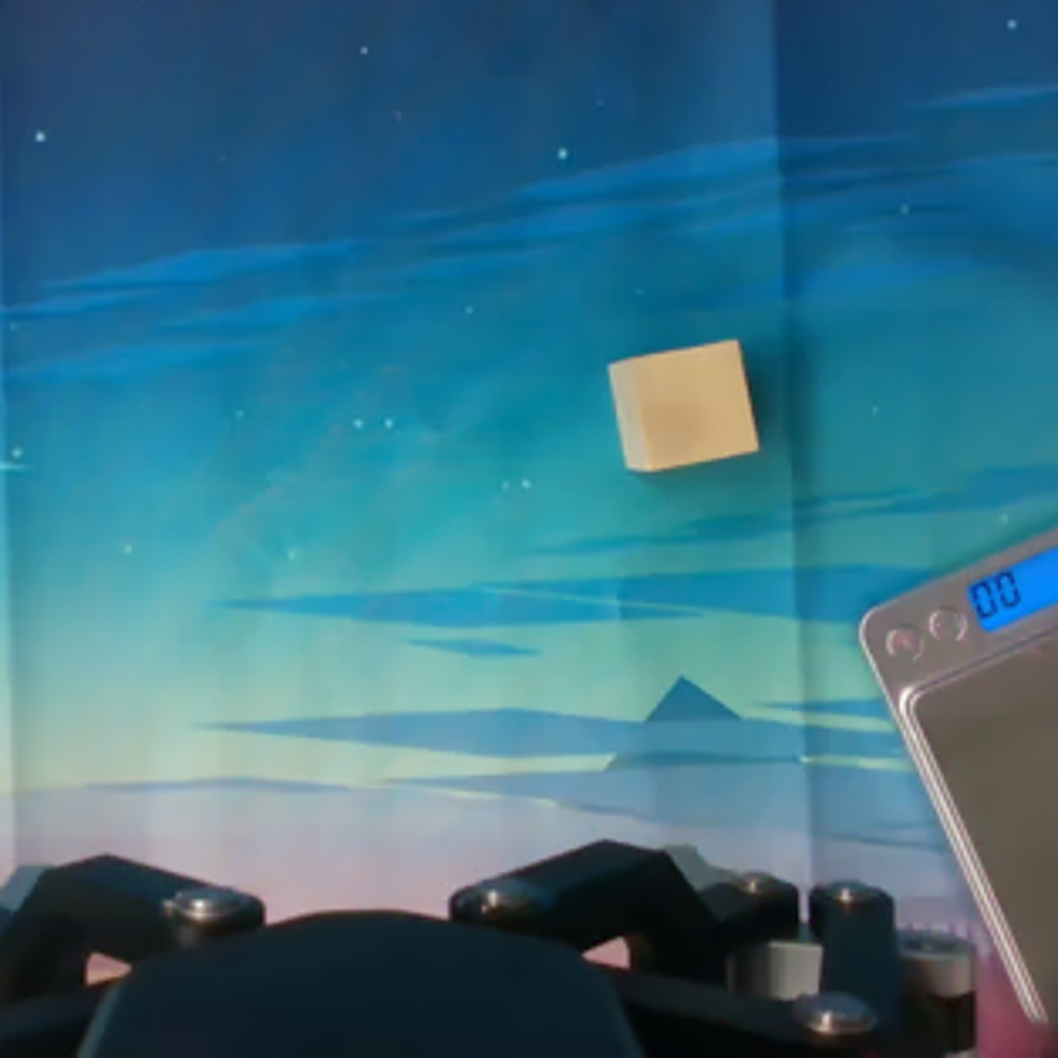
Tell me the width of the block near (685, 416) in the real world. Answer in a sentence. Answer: I'd put it at 0.036 meters.
